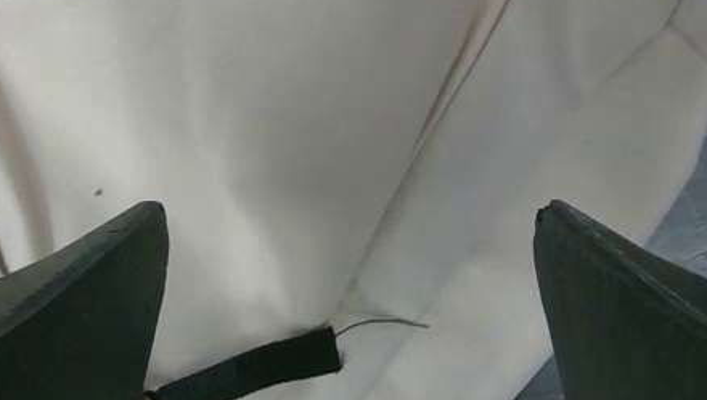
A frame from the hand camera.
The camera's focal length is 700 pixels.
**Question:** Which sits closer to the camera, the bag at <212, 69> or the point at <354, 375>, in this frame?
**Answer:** The bag at <212, 69> is in front.

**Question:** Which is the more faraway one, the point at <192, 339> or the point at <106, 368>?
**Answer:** That's the point at <192, 339>.

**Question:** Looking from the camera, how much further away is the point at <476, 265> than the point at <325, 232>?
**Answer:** By about 2.8 cm.

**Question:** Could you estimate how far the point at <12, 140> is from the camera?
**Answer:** That's 18.5 cm.

